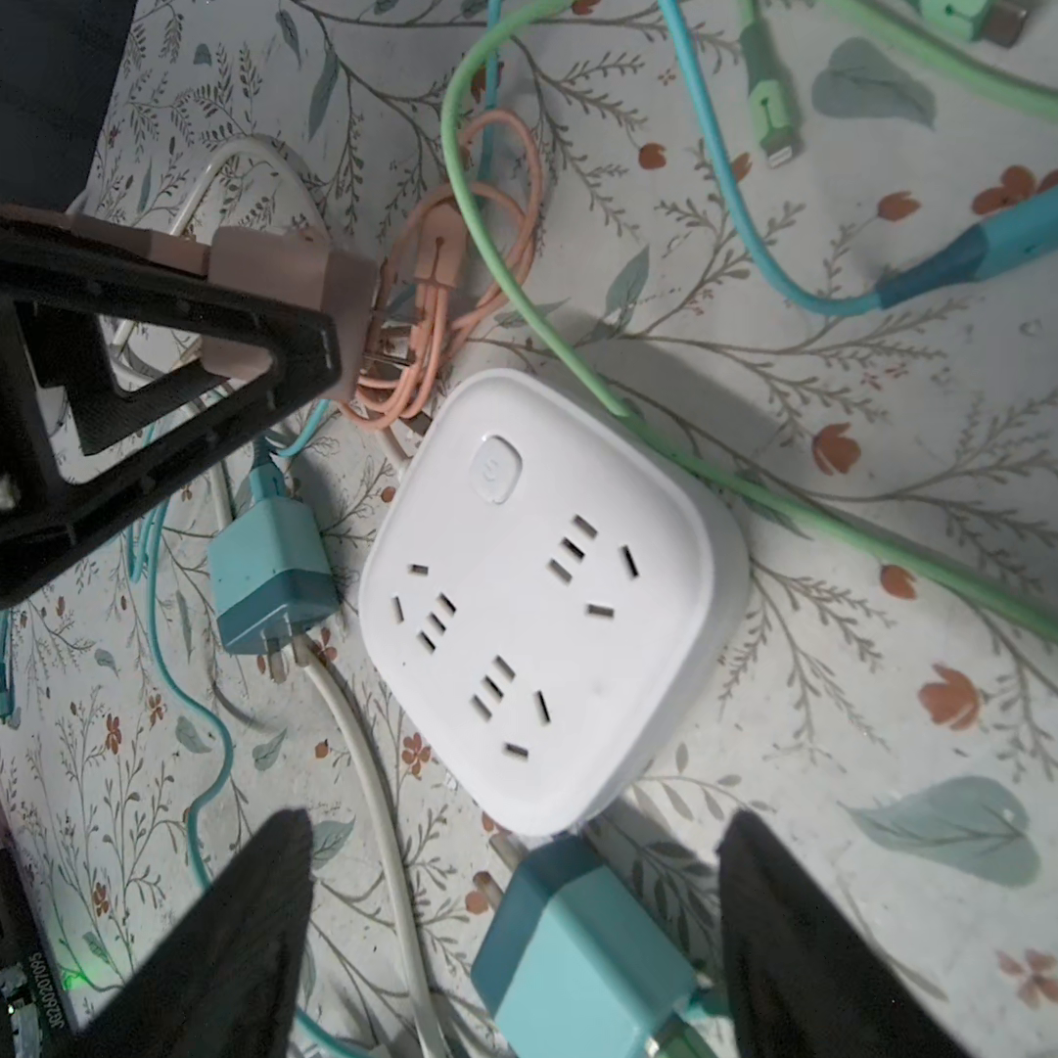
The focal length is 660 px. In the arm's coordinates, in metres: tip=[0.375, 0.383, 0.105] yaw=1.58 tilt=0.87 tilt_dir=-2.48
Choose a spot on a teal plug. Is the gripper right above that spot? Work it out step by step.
Teal plug: pixel (270, 573)
Spot straight below the gripper: (720, 738)
Gap right in the image ≈ -0.152 m
Gap up in the image ≈ 0.042 m
Image right, in the arm's axes = (cos(yaw), sin(yaw)) = (cos(1.58), sin(1.58)) = (-0.009, 1.000)
Image up, in the arm's axes = (-sin(yaw), cos(yaw)) = (-1.000, -0.009)
Move = gap right × image right + gap up × image up = -0.152 × (-0.009, 1.000) + 0.042 × (-1.000, -0.009) = (-0.041, -0.152) m
New position = tip + move = (0.375, 0.383) + (-0.041, -0.152) = (0.334, 0.231) m
Length of the move = √((-0.041)² + (-0.152)²) = 0.157 m
Lined up (within 0.02 m)? 0.157 ≥ 0.02, so no
